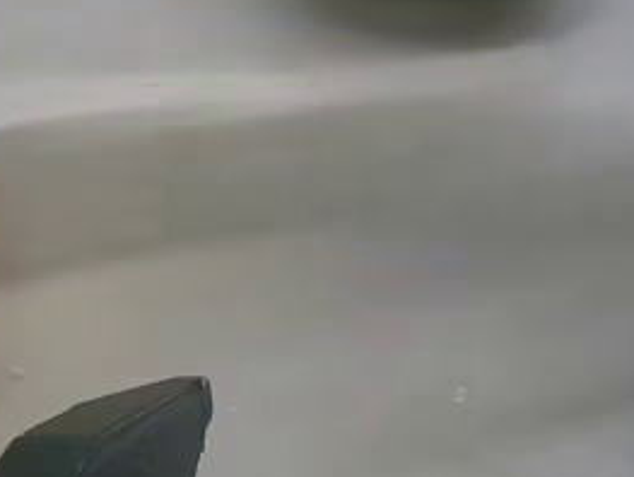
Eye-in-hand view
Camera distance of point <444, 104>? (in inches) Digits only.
11.4
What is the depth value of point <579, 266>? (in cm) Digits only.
23.2
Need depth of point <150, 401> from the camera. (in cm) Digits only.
9.1
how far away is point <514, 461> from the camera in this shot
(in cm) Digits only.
18.8
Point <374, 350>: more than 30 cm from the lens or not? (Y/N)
N
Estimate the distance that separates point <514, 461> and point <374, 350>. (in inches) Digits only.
1.6
